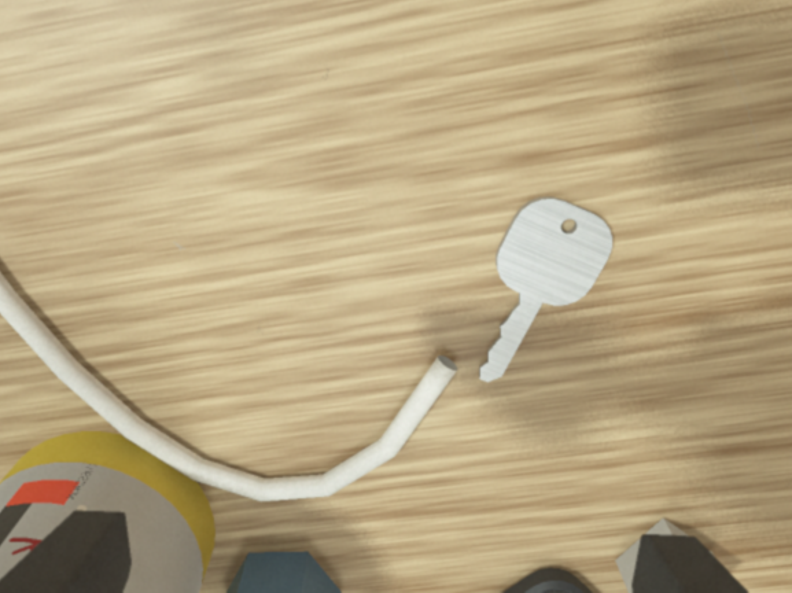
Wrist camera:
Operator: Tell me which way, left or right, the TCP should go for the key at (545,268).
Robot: right
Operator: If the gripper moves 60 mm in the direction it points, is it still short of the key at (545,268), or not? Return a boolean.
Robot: true
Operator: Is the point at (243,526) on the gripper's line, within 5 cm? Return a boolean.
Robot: false
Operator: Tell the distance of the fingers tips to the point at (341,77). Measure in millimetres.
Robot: 111 mm
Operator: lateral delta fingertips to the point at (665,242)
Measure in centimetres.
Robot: right by 7.0 cm
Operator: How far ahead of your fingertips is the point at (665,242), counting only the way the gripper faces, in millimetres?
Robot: 99 mm
